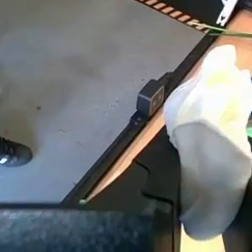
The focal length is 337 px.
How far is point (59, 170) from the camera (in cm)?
141.8
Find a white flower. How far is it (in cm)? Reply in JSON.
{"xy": [214, 136], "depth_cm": 7.9}
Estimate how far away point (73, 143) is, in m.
1.511
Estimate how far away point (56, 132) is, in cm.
153.2
